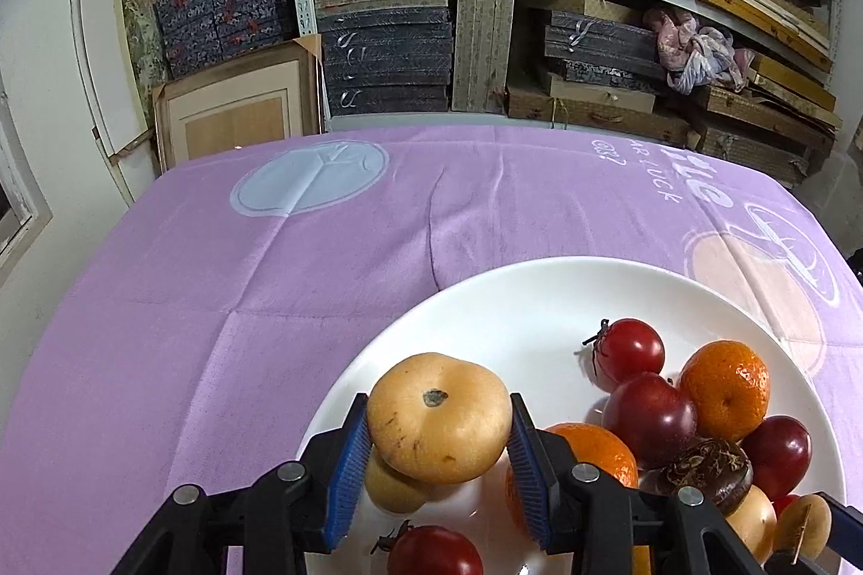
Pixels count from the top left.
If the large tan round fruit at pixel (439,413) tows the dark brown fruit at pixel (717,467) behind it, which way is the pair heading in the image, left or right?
left

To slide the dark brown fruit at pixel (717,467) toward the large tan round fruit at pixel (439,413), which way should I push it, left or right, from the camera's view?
left

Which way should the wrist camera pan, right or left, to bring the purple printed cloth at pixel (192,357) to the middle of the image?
left

